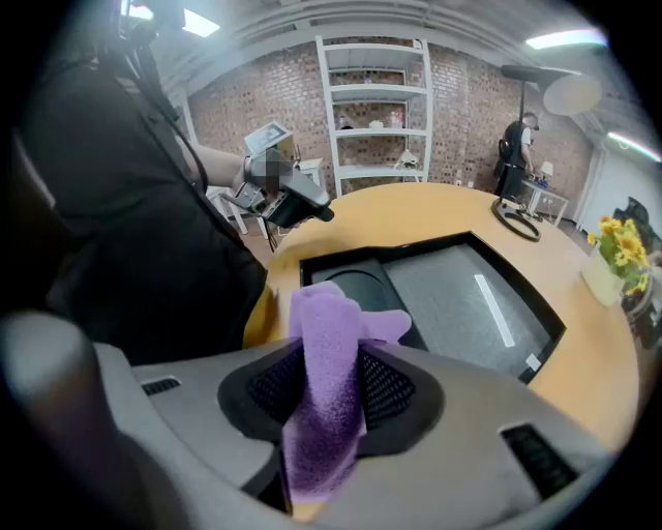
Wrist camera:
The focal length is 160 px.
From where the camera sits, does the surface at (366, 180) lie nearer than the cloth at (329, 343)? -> no
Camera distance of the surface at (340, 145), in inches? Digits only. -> 71.0
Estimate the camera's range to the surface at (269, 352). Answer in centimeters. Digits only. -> 7.6
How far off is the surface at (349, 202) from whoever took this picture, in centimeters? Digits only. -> 45.2
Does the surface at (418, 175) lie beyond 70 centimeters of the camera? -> yes
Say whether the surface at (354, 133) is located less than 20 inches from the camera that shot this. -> no
